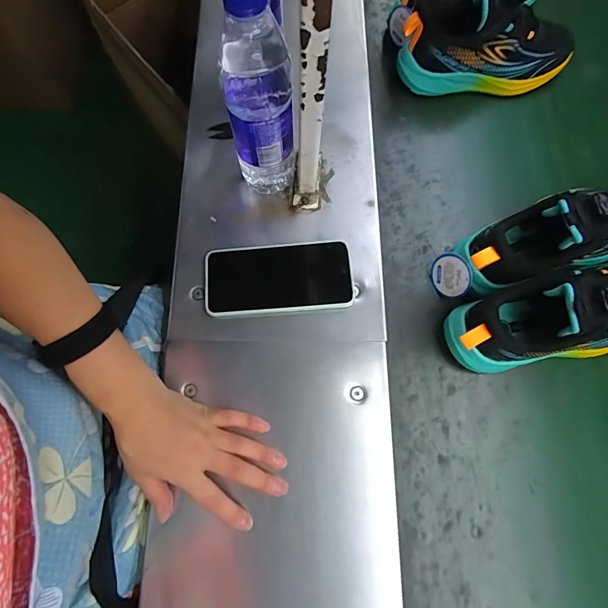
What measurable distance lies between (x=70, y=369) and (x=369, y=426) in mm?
278

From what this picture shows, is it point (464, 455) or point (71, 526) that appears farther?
point (464, 455)

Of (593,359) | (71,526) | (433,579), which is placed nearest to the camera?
(71,526)

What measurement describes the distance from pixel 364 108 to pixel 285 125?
0.605 ft

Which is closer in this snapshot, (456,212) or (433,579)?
(433,579)

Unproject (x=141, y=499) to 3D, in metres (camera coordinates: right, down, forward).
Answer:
(-0.164, 0.195, 0.382)

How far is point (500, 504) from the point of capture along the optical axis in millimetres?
393

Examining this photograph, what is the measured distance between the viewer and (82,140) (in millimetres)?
1328

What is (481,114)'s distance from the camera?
1.672 feet

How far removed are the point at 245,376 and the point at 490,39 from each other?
0.475 m

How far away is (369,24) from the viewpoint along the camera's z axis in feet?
1.719

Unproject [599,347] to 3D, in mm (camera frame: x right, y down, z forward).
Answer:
(297, 42, 408)

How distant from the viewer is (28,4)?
890mm

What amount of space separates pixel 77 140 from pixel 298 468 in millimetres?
1478

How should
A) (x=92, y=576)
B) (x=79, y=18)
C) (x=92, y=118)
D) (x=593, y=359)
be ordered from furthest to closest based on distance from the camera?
(x=92, y=118)
(x=79, y=18)
(x=593, y=359)
(x=92, y=576)

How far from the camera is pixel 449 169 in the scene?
0.484m

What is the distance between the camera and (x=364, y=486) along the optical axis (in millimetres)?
381

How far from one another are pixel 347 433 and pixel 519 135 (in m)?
0.431

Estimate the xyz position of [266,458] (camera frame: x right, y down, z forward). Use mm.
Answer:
(-37, 146, 369)

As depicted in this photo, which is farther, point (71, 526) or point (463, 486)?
point (463, 486)

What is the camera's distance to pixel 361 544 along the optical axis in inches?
14.56

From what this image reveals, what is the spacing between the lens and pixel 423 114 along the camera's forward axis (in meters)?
0.508

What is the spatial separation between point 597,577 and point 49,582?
0.445 meters
